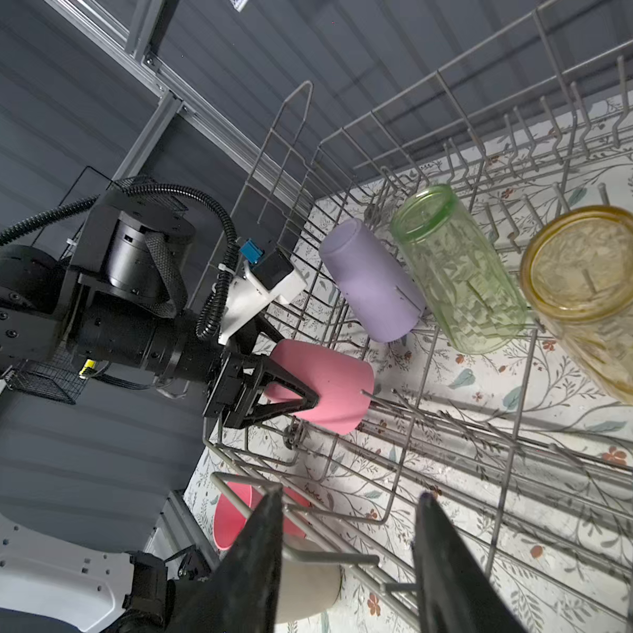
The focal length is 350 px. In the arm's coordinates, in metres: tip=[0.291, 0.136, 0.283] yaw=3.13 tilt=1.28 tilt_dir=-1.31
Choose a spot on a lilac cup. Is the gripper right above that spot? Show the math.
Lilac cup: at (373, 285)
Where the gripper would land: (610, 591)
Gap right in the picture ≈ -0.099 m
Gap up in the picture ≈ 0.249 m
Picture right, in the arm's axes = (cos(yaw), sin(yaw)) = (cos(3.13), sin(3.13)) = (-1.000, 0.012)
Picture up, in the arm's axes = (-sin(yaw), cos(yaw)) = (-0.012, -1.000)
Move = gap right · picture right + gap up · picture up = -0.099 · (-1.000, 0.012) + 0.249 · (-0.012, -1.000) = (0.096, -0.250) m
Goal = tip + move = (0.291, 0.136) + (0.096, -0.250) = (0.387, -0.114) m
Length of the move = √(0.096² + (-0.250)²) = 0.268 m
Lined up (within 0.02 m)? 0.268 ≥ 0.02, so no
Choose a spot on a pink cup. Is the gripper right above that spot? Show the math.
Pink cup: at (331, 384)
Where the gripper would land: (610, 591)
Gap right in the picture ≈ -0.158 m
Gap up in the picture ≈ 0.156 m
Picture right, in the arm's axes = (cos(yaw), sin(yaw)) = (cos(3.13), sin(3.13)) = (-1.000, 0.012)
Picture up, in the arm's axes = (-sin(yaw), cos(yaw)) = (-0.012, -1.000)
Move = gap right · picture right + gap up · picture up = -0.158 · (-1.000, 0.012) + 0.156 · (-0.012, -1.000) = (0.156, -0.158) m
Goal = tip + move = (0.291, 0.136) + (0.156, -0.158) = (0.447, -0.022) m
Length of the move = √(0.156² + (-0.158)²) = 0.222 m
Lined up (within 0.02 m)? 0.222 ≥ 0.02, so no
